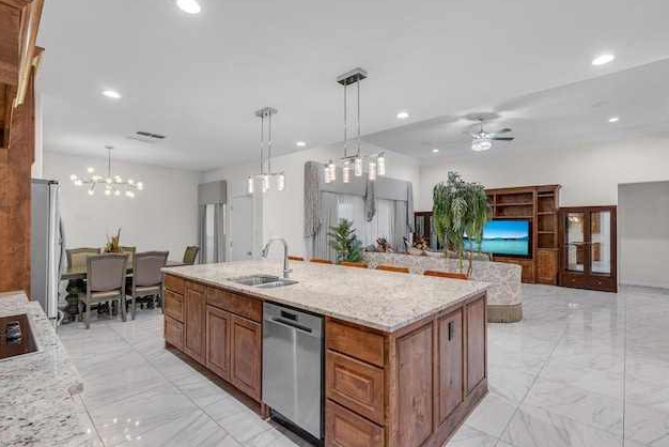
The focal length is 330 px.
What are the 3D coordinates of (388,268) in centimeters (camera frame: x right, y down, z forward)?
(57, 48, 344)

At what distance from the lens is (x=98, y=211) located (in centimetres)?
645

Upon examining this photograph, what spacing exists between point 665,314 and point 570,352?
8.69ft

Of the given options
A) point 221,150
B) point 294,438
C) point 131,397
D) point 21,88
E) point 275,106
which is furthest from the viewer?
point 221,150

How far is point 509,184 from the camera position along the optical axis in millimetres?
7785

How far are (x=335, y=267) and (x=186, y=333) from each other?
1570mm

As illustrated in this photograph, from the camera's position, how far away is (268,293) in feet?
7.12

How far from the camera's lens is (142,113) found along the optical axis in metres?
3.80

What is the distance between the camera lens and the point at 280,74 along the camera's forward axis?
2.83 meters

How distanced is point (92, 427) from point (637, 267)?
9163 mm

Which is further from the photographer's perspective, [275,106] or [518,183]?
[518,183]

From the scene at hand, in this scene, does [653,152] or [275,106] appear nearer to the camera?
[275,106]

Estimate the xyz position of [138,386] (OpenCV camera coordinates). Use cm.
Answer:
(-158, 132, 266)

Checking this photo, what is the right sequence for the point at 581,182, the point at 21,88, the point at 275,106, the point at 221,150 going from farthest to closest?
the point at 581,182 > the point at 221,150 > the point at 275,106 > the point at 21,88

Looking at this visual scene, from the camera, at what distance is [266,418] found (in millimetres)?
2228

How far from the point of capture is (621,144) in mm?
6439

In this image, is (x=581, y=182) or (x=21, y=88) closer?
(x=21, y=88)

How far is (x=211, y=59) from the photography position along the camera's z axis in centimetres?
258

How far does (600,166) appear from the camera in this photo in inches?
262

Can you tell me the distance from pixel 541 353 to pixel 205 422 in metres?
3.14

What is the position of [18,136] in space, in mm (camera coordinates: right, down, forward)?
(-2020, -557, 2112)

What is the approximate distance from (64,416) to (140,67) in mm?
2800

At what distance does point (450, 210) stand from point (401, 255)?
61.6 inches
